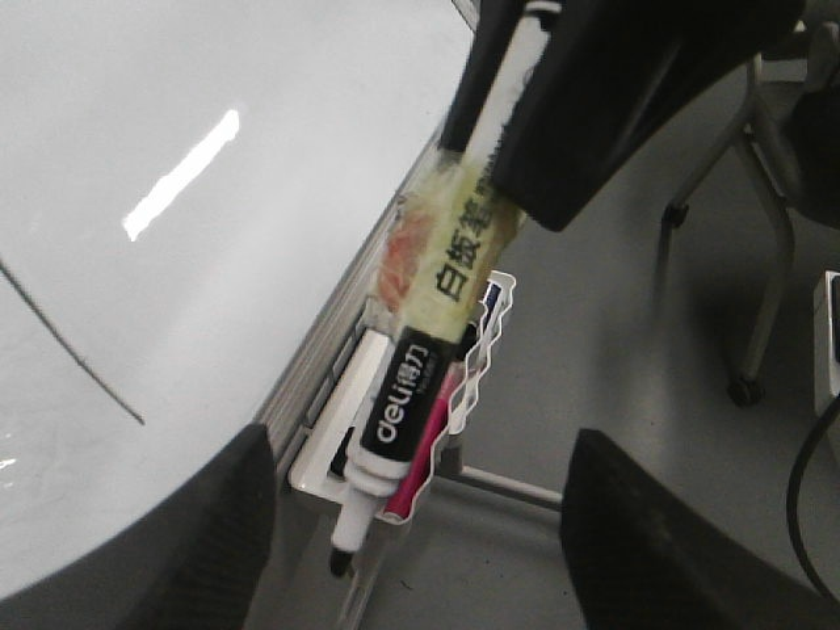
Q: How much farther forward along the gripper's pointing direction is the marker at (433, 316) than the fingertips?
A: Estimated 0.045 m.
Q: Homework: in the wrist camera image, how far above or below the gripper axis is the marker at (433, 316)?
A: Roughly 0.011 m up.
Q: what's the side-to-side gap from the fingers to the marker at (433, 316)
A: Roughly 0.004 m to the right.
